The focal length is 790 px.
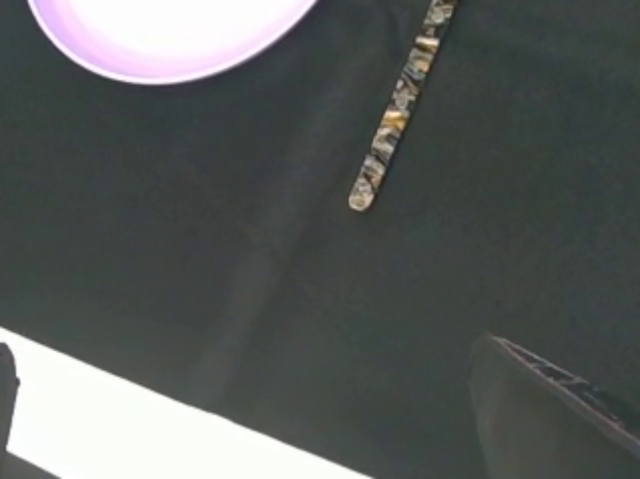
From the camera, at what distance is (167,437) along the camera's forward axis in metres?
0.399

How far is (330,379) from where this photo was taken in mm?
382

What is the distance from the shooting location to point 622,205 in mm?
366

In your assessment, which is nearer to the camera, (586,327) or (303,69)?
(586,327)

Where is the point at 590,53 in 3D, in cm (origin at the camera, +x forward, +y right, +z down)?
(38.1, 12.6, -8.7)

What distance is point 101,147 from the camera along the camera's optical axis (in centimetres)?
43.4

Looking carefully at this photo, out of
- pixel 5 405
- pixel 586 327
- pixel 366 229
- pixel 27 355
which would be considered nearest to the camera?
pixel 5 405

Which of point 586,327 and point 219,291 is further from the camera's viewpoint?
point 219,291

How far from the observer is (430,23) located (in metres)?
0.398

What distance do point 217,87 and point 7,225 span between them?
0.147m

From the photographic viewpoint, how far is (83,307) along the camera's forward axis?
419 millimetres

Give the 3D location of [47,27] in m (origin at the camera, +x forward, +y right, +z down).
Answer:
(0.427, -0.152, -0.119)

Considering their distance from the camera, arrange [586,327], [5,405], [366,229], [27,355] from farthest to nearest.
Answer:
[27,355]
[366,229]
[586,327]
[5,405]

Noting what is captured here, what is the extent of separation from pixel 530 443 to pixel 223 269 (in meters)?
0.295

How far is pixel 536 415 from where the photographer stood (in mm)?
119

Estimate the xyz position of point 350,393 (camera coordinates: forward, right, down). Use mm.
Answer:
(378, 14, 75)

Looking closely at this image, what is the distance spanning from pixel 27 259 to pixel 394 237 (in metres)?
0.208

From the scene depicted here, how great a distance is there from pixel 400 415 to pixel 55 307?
197mm

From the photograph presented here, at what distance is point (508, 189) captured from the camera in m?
0.379

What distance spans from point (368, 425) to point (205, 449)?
85 millimetres

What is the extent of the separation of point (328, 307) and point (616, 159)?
0.149m

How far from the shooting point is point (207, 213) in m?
0.412

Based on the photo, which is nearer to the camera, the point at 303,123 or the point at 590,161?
the point at 590,161
